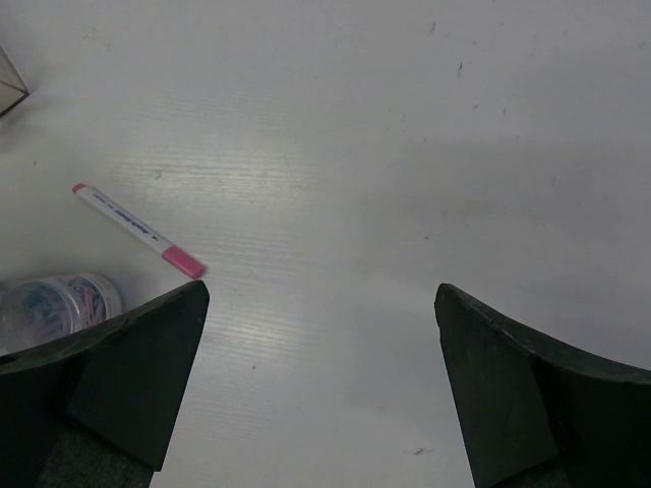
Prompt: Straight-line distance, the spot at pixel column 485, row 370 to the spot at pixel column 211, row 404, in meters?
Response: 0.271 m.

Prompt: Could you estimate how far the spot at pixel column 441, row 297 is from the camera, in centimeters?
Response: 14.1 cm.

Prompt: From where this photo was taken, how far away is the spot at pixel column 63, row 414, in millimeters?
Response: 72 mm.

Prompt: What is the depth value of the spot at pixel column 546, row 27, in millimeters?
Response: 284 mm.

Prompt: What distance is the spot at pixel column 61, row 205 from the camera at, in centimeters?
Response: 32.5 cm.

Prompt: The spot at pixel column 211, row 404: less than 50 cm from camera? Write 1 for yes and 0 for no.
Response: 1

